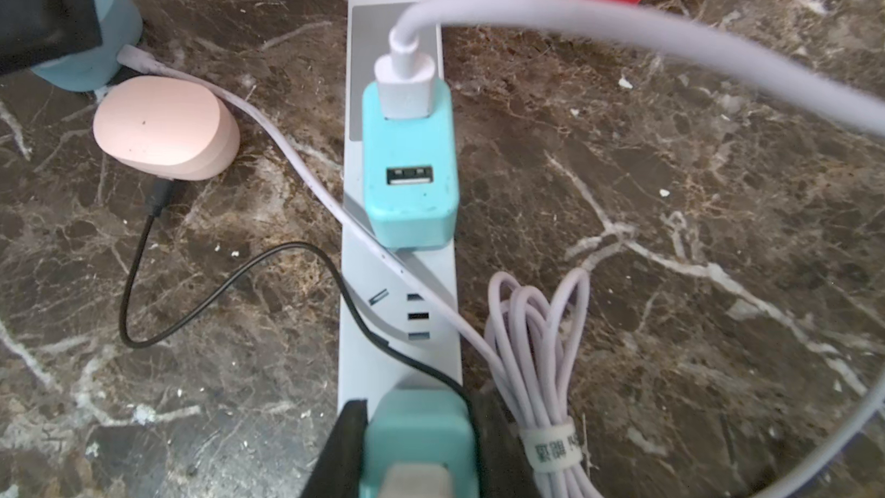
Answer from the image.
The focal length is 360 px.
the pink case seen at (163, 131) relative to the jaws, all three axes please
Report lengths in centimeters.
left 11.4 centimetres, then up 4.6 centimetres, then forward 9.3 centimetres
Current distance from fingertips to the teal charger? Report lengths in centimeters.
1.5 centimetres
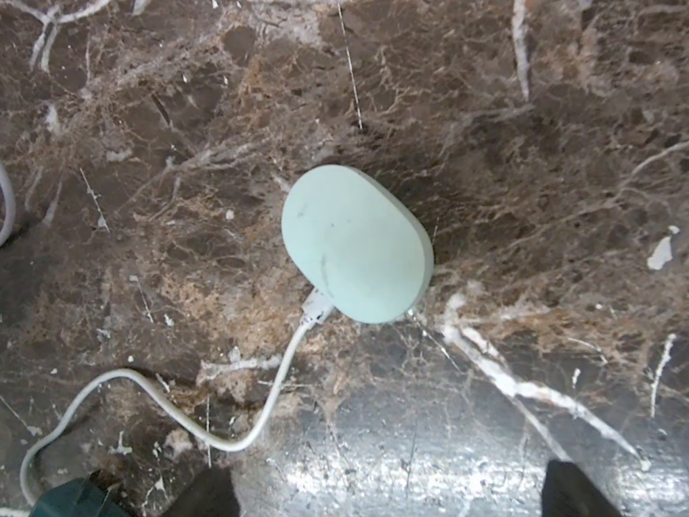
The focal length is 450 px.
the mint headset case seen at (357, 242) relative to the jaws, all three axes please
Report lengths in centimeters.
left 1.2 centimetres, then up 1.3 centimetres, then forward 7.9 centimetres
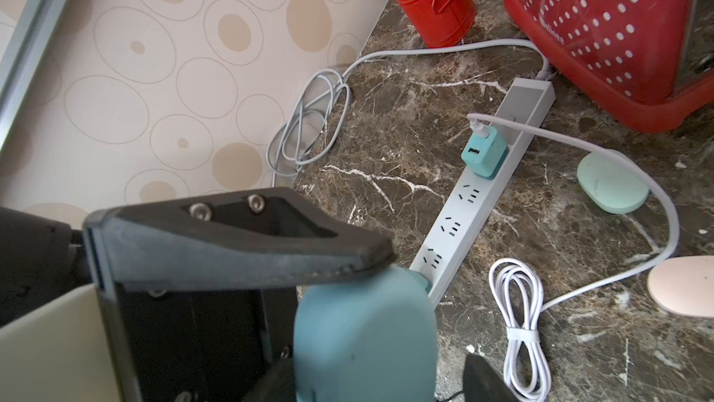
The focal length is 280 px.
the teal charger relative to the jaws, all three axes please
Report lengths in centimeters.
right 10.7 centimetres, then up 0.9 centimetres, then forward 22.1 centimetres
